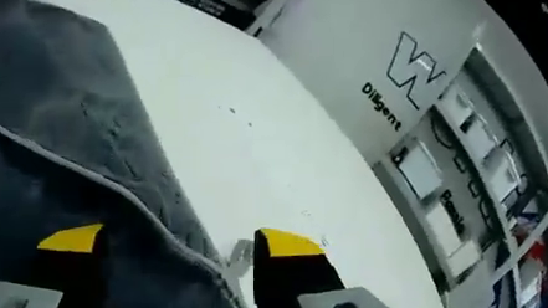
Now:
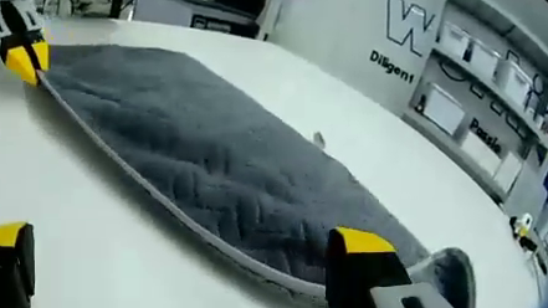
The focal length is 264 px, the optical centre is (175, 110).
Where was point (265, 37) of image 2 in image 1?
[258, 31]
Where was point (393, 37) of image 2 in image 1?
[393, 77]
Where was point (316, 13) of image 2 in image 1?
[319, 24]
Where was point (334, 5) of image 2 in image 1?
[341, 23]
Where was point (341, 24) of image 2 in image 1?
[341, 44]
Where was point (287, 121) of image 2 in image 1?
[194, 194]
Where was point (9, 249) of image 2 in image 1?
on the gripper
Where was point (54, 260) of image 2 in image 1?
out of view
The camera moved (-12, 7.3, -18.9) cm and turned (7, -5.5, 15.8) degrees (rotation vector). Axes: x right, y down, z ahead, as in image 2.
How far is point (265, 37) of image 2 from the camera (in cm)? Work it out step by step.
In image 1: (258, 31)
Lens distortion: too large to triangulate
Depth: about 265.0 cm
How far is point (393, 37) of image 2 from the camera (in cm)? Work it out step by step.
In image 1: (393, 77)
Lens distortion: too large to triangulate
Depth: about 183.9 cm
